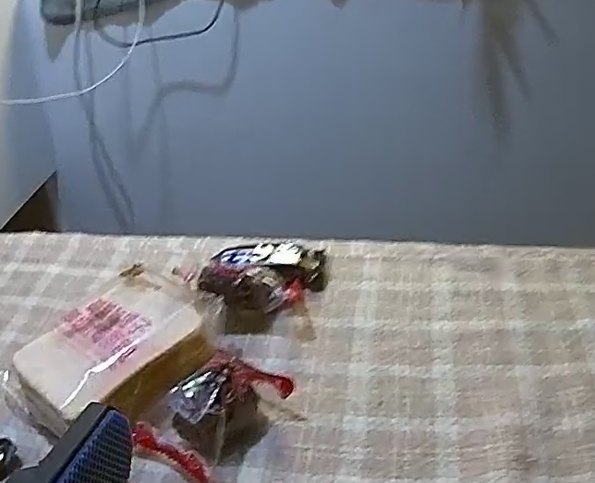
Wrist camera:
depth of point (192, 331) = 0.310 m
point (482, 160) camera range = 0.809 m
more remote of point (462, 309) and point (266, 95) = point (266, 95)
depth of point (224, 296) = 0.343 m
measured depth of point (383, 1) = 0.709 m
